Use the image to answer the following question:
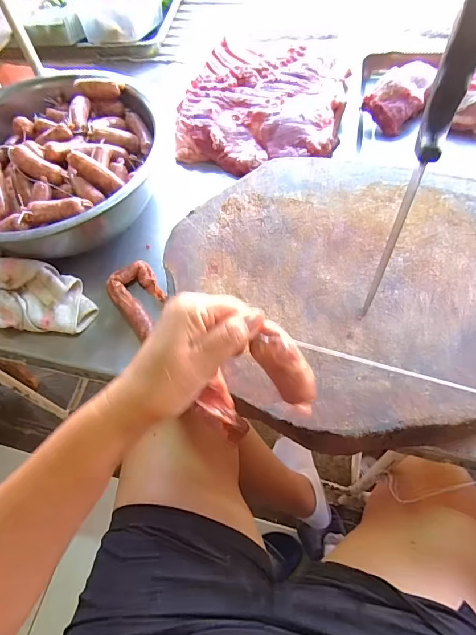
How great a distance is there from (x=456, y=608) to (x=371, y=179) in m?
0.513

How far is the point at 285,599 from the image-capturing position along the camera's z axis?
40.8 centimetres

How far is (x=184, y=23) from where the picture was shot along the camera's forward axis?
3.266 feet

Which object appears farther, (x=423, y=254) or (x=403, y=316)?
(x=423, y=254)

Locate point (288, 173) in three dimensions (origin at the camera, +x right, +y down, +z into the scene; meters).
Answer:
(0.072, -0.204, 0.562)

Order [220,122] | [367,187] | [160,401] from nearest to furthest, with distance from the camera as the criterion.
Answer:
[160,401], [367,187], [220,122]

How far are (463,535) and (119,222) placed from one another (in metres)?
0.639

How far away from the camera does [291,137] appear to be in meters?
0.691

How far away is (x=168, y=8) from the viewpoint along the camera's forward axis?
1.007 metres

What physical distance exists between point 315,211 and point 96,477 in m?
0.404

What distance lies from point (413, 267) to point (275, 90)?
1.532ft

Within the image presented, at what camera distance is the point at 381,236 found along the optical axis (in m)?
0.492

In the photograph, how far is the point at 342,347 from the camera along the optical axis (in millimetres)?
416

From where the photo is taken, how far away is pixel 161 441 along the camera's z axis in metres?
0.513

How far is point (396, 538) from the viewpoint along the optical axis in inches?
19.00

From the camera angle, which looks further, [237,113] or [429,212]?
[237,113]

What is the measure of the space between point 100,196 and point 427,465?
0.615 meters

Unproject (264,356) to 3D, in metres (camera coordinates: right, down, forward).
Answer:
(0.019, 0.028, 0.280)

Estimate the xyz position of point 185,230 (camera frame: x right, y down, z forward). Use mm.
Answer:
(-68, -114, 521)

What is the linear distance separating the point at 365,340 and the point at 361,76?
60.9 centimetres

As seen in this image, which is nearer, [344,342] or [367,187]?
[344,342]

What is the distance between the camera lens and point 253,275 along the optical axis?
18.86 inches

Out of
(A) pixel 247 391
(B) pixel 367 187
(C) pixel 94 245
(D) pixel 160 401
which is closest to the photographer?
(D) pixel 160 401
